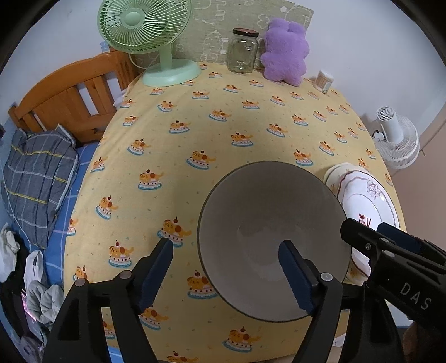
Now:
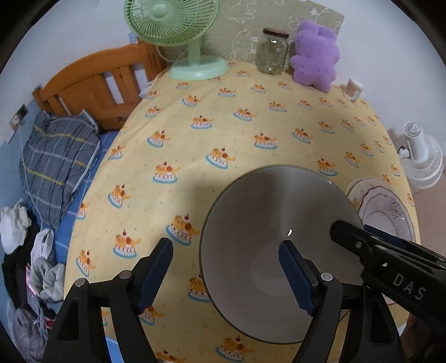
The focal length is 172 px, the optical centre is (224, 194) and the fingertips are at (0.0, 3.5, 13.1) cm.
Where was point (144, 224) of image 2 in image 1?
[135, 232]
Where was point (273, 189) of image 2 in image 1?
[258, 185]
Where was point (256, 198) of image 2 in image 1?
[239, 195]
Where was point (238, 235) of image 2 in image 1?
[228, 230]
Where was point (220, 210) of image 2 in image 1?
[210, 209]
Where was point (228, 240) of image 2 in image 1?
[220, 235]
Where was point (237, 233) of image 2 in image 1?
[226, 228]
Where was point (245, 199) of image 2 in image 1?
[230, 197]
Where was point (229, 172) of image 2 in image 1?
[210, 172]
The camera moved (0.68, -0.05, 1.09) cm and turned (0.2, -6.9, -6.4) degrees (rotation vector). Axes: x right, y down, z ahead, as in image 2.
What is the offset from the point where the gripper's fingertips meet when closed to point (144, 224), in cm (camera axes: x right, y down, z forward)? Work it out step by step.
In image 1: (135, 232)
Lens distortion: too large to triangulate
Depth by eye ≈ 20.6 cm
Right of the camera ≈ -10.5 cm
Down from the camera ≈ 3.9 cm
From the fingertips = (right, down, depth) - fingertips = (-10.5, 3.9, 20.6) - (0.0, 3.5, 13.1) = (-10.5, 0.4, 7.5) cm
If I closed now, would that point be between the fingertips? no
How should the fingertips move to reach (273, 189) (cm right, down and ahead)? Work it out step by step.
In image 1: (258, 185)
Lens distortion: small
Corrected for the turn = (258, 185) rotated by (-0.2, 6.9, 6.4) degrees = (281, 190)
Shift in x = 281 - 273 = 8 px, too small to triangulate
Depth by eye ≈ 13.3 cm
Right of the camera ≈ 3.9 cm
Down from the camera ≈ -0.5 cm
From the fingertips = (right, down, depth) - fingertips = (3.9, -0.5, 13.3) - (0.0, 3.5, 13.1) = (3.9, -4.0, 0.2) cm
If I closed now, would that point be between the fingertips? no
